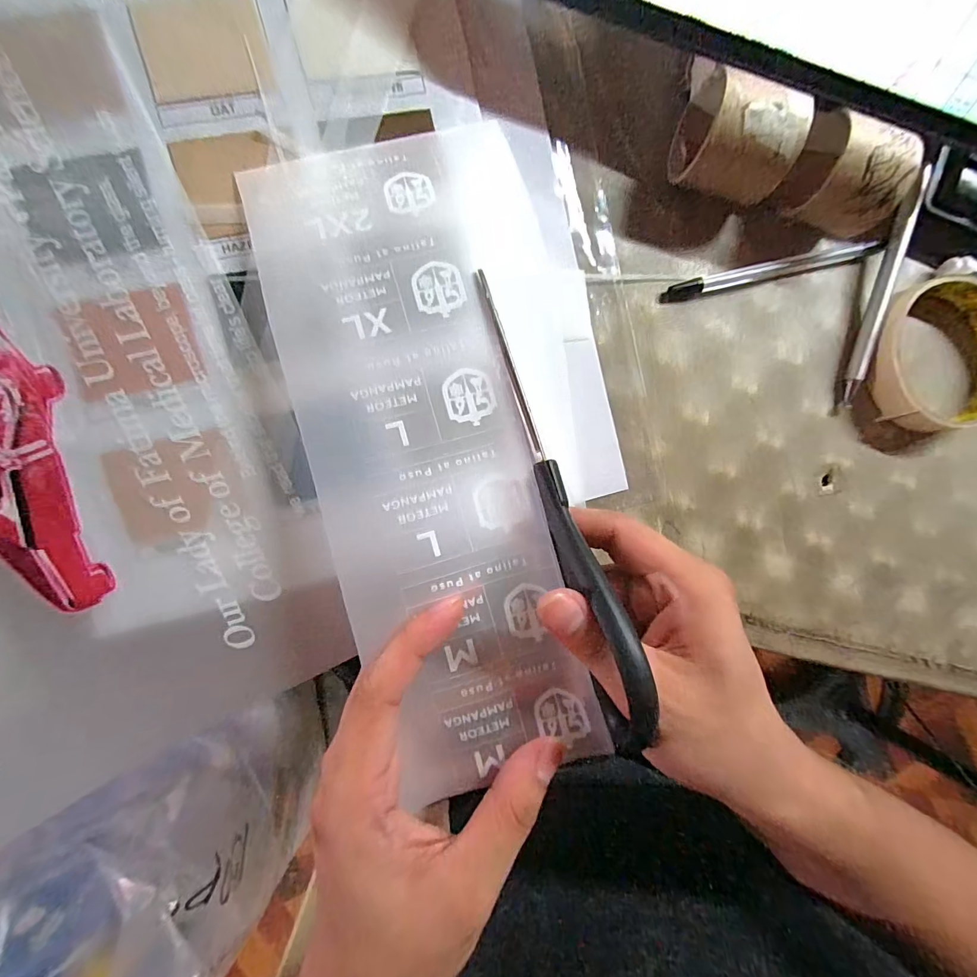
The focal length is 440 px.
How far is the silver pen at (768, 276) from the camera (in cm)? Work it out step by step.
Opposite edges: (659, 296), (882, 247)
True size across the line of sight ≈ 12.0 cm
Apparent size = √((882 - 659)² + (296 - 247)²) = 228 px
Distance = focal length · true size / apparent size = 440 · 12.0 / 228 = 23.2 cm
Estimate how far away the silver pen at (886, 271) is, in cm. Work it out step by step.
Opposite edges: (924, 165), (846, 407)
True size across the line of sight ≈ 13.7 cm
Apparent size = √((924 - 846)² + (407 - 165)²) = 254 px
Distance = focal length · true size / apparent size = 440 · 13.7 / 254 = 23.7 cm
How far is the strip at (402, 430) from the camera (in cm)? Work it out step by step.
Opposite edges: (328, 151), (484, 786)
True size across the line of sight ≈ 26.6 cm
Apparent size = √((484 - 328)² + (786 - 151)²) = 654 px
Distance = focal length · true size / apparent size = 440 · 26.6 / 654 = 17.9 cm
